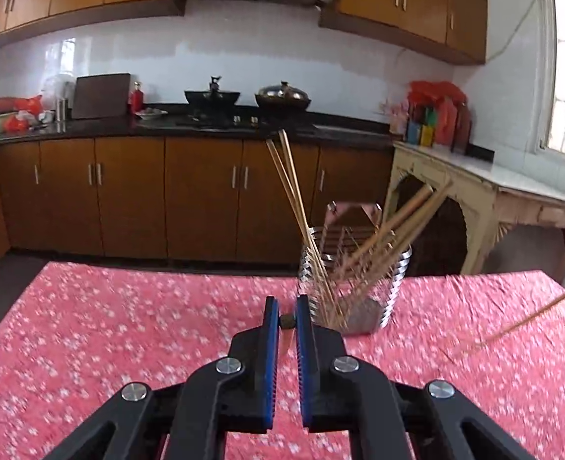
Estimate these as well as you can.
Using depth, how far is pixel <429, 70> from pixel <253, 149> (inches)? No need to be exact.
59 in
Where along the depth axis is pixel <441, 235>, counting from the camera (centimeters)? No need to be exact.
123 cm
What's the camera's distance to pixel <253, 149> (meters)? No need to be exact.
1.37 m
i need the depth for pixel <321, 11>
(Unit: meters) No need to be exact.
1.55 m
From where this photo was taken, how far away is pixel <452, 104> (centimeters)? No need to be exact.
158 cm
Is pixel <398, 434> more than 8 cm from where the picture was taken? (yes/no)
no
